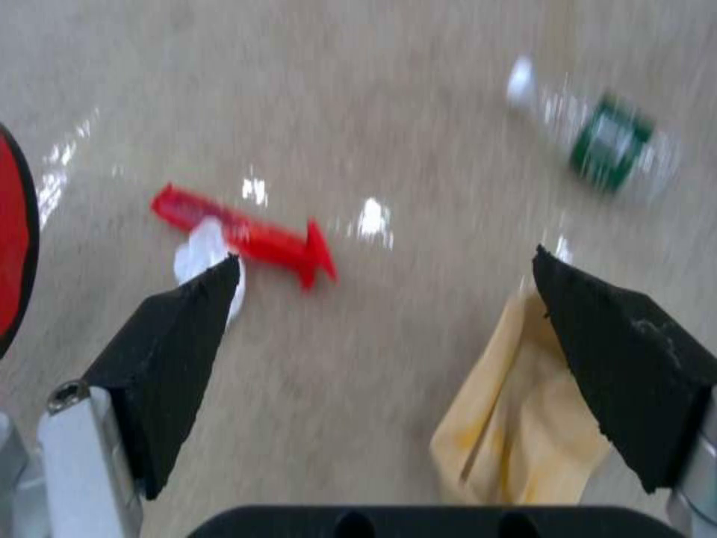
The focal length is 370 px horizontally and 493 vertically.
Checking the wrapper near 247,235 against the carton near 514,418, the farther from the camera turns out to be the wrapper.
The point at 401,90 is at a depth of 481 mm.
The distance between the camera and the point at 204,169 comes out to 460 mm.
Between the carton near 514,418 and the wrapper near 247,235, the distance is 290 mm.
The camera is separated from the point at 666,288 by 356 mm.
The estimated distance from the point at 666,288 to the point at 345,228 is 327 mm.
